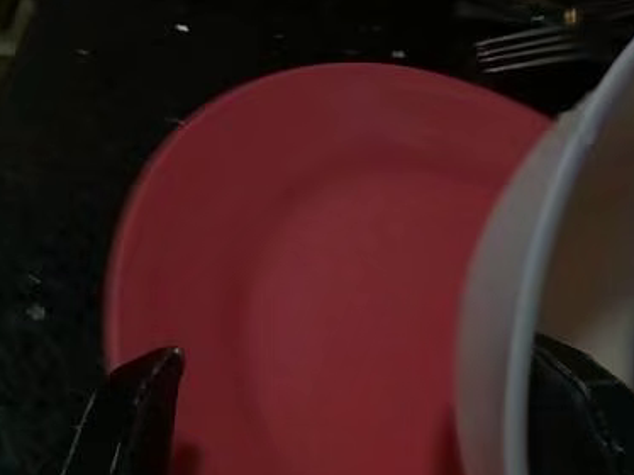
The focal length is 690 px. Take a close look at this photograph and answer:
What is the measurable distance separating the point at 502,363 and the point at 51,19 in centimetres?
23.4

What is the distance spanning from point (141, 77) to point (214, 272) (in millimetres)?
106

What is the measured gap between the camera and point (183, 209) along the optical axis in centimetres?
18.6

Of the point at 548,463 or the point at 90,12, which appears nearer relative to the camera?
the point at 548,463

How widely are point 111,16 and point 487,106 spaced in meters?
0.151

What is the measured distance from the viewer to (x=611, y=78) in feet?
0.289

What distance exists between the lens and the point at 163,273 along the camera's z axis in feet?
0.572

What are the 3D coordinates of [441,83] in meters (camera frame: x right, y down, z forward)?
(0.044, -0.054, 0.246)

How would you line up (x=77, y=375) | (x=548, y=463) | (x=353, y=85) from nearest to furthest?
1. (x=548, y=463)
2. (x=77, y=375)
3. (x=353, y=85)

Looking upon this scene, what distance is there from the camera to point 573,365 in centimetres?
9.0

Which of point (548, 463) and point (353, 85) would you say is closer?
point (548, 463)

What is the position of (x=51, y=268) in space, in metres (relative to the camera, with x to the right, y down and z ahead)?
(-0.074, 0.009, 0.189)

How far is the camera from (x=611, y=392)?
3.36 inches

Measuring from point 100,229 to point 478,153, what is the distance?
0.134 meters

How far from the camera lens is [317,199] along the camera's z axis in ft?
0.744

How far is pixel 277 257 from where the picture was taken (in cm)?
21.0

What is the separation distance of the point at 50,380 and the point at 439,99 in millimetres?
159

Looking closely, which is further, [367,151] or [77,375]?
[367,151]

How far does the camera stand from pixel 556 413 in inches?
3.47

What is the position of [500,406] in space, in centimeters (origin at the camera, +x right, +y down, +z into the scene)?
(2.4, 2.2, 9.0)

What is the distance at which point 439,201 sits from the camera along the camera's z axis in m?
0.248

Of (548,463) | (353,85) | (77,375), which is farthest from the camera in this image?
(353,85)
